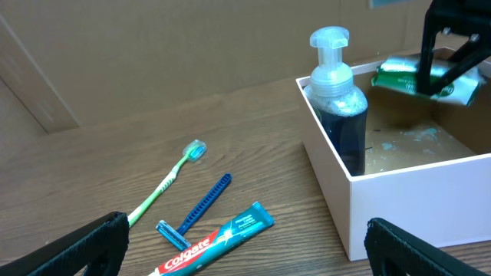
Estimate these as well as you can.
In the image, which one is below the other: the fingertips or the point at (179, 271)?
the point at (179, 271)

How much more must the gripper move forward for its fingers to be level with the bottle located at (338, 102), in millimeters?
around 167 millimeters

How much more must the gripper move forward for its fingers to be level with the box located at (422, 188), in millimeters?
around 71 millimeters

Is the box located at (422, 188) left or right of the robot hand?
right

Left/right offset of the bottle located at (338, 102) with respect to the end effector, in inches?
3.6 inches to the right

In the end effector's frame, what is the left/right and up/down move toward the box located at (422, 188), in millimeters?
125 millimeters to the right and 36 millimeters down

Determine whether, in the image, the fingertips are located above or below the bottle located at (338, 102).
below

